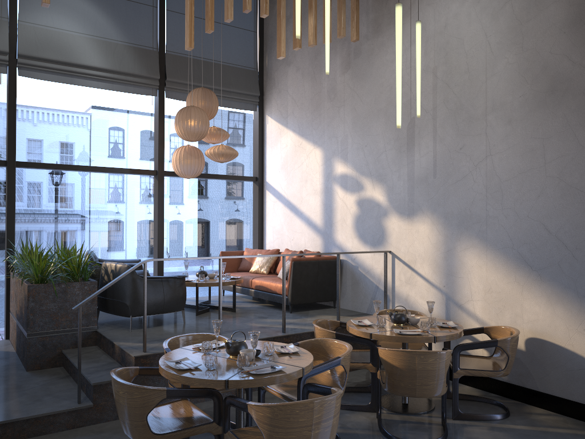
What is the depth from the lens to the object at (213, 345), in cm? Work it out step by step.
Edges: (191, 345), (225, 344)
Real size parallel to the image plane ≈ 26.0 cm
Size in pixels = √((225 - 191)² + (345 - 344)²) = 34 px
Focal length ≈ 510 px
Depth = focal length × real size / size in pixels = 510 × 26.0 / 34 = 390.0 cm
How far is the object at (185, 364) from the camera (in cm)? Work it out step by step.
Edges: (168, 364), (201, 364)
Real size parallel to the image plane ≈ 21.8 cm
Size in pixels = 201 - 168 = 33 px
Depth = focal length × real size / size in pixels = 510 × 21.8 / 33 = 336.9 cm
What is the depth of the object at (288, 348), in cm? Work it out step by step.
Edges: (274, 347), (299, 349)
Real size parallel to the image plane ≈ 19.1 cm
Size in pixels = √((299 - 274)² + (349 - 347)²) = 25 px
Depth = focal length × real size / size in pixels = 510 × 19.1 / 25 = 389.6 cm
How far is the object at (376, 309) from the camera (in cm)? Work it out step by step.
Edges: (378, 300), (378, 325)
Real size parallel to the image plane ≈ 24.8 cm
Size in pixels = 325 - 300 = 25 px
Depth = focal length × real size / size in pixels = 510 × 24.8 / 25 = 505.9 cm
